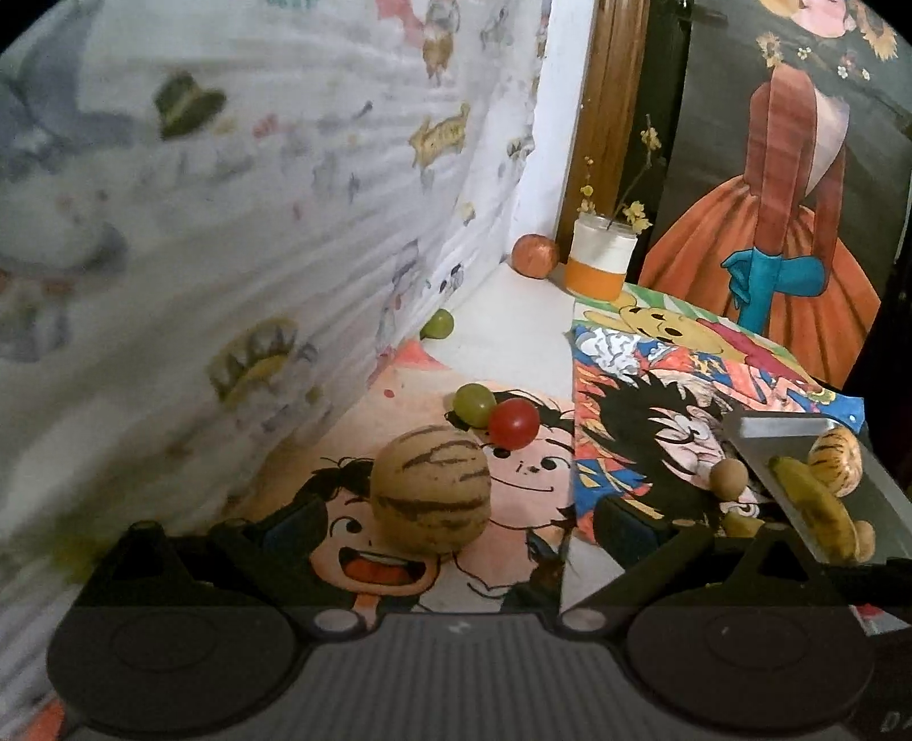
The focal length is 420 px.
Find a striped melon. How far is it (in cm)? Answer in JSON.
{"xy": [432, 477], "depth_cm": 14.9}
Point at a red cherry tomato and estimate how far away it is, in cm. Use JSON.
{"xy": [514, 423], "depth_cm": 23.1}
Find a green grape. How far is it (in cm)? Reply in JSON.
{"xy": [473, 402], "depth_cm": 24.4}
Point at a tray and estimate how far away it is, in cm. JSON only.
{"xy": [761, 436], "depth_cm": 29.4}
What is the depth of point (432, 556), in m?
0.17
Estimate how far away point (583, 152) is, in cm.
50.6
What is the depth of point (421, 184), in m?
0.18
